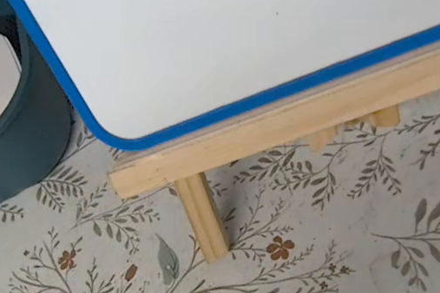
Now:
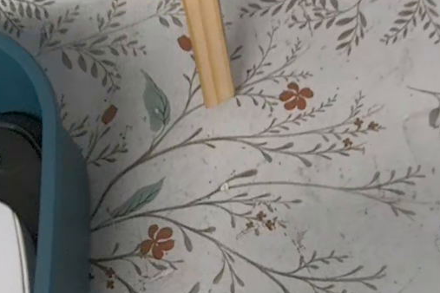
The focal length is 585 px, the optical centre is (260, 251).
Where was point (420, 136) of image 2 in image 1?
[384, 276]
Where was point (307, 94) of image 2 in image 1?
[289, 245]
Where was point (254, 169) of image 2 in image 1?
out of view
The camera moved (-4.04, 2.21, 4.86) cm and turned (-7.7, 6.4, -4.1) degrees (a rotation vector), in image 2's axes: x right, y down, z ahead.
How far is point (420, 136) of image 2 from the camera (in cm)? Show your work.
Match in image 1: (384, 276)
Lens distortion: small, but non-square pixels can throw off triangulation
Depth by eye ≈ 25.8 cm
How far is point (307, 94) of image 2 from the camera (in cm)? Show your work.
Match in image 1: (289, 245)
Lens distortion: small, but non-square pixels can throw off triangulation
Depth by eye ≈ 27.3 cm
